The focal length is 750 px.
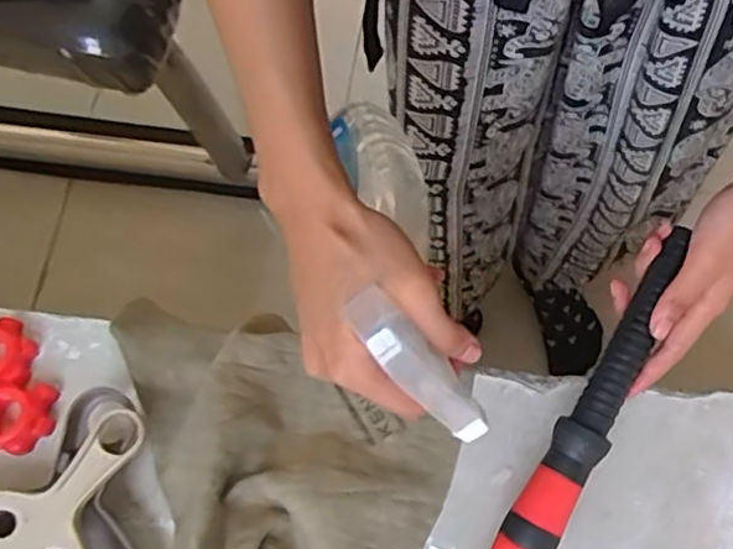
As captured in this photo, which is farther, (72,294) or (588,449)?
(72,294)

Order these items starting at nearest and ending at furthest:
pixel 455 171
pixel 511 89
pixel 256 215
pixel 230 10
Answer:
1. pixel 230 10
2. pixel 511 89
3. pixel 455 171
4. pixel 256 215

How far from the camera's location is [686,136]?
59.9cm

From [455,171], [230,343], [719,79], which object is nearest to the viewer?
[230,343]

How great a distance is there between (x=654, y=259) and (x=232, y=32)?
25.4 cm

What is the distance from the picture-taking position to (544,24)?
1.744 feet

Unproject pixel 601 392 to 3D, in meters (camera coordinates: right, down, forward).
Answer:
(0.131, 0.066, 0.402)

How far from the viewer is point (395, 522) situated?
16.95 inches

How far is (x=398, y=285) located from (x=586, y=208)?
0.510 metres

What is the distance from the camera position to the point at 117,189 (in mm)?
1210

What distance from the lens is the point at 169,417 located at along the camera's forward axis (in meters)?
0.475

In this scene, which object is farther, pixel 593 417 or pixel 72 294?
pixel 72 294

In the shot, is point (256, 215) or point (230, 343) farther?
point (256, 215)

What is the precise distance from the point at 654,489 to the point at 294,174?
0.277 meters

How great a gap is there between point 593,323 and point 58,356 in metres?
0.711

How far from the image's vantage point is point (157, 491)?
1.535 feet

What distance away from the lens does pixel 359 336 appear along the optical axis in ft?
1.105

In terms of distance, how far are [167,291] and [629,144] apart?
2.477 feet

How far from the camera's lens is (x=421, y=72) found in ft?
1.920

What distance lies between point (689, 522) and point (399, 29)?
40.0 centimetres

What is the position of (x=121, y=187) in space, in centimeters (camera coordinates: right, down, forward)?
(-35.5, -12.8, 121.1)

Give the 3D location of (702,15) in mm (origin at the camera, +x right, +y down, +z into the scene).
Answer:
(224, -174, 478)

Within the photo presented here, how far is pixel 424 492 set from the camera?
1.448 feet
